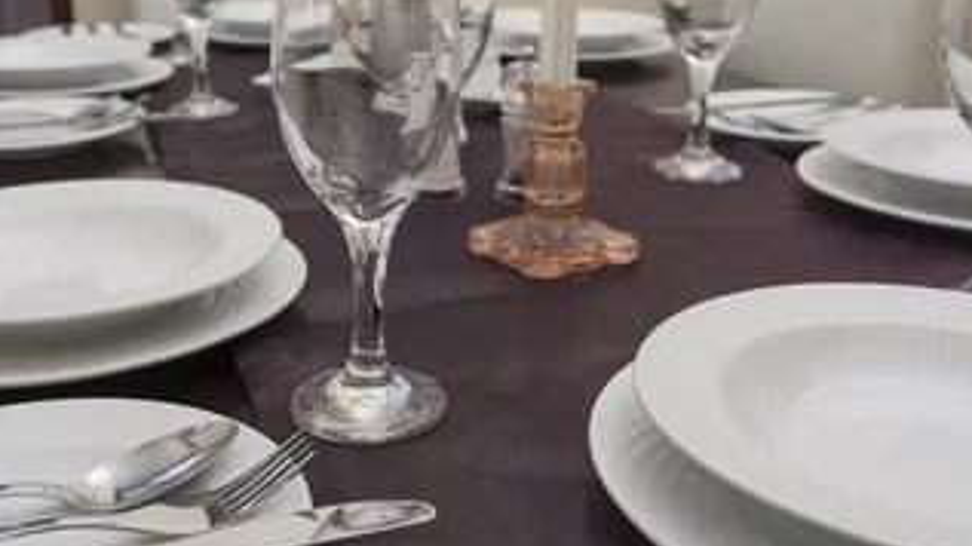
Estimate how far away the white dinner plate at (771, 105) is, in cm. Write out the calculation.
Opposite edges: (708, 113), (826, 119)
Physical size ≈ 10.6 cm
Size in pixels = √((826 - 708)² + (119 - 113)²) = 118 px
Focal length ≈ 1120 px
Distance from the camera = focal length × physical size / size in pixels = 1120 × 10.6 / 118 = 100.6 cm
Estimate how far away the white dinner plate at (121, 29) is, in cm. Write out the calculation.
Opposite edges: (36, 27), (174, 40)
Physical size ≈ 19.0 cm
Size in pixels = √((174 - 36)² + (40 - 27)²) = 139 px
Distance from the camera = focal length × physical size / size in pixels = 1120 × 19.0 / 139 = 153.1 cm
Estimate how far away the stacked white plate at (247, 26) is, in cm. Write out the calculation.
Opposite edges: (212, 22), (273, 22)
Physical size ≈ 8.4 cm
Size in pixels = 273 - 212 = 61 px
Distance from the camera = focal length × physical size / size in pixels = 1120 × 8.4 / 61 = 154.2 cm
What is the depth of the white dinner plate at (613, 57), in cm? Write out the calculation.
Opposite edges: (495, 53), (673, 47)
Physical size ≈ 21.6 cm
Size in pixels = √((673 - 495)² + (53 - 47)²) = 178 px
Distance from the camera = focal length × physical size / size in pixels = 1120 × 21.6 / 178 = 135.9 cm
